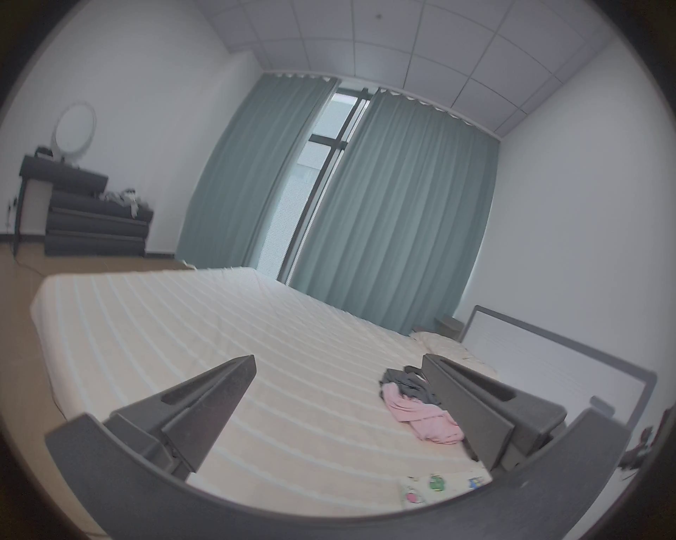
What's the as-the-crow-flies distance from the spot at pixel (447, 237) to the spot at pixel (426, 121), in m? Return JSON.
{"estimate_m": 1.37}
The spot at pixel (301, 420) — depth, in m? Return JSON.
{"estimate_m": 0.35}
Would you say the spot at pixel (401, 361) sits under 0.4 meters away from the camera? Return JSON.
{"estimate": false}
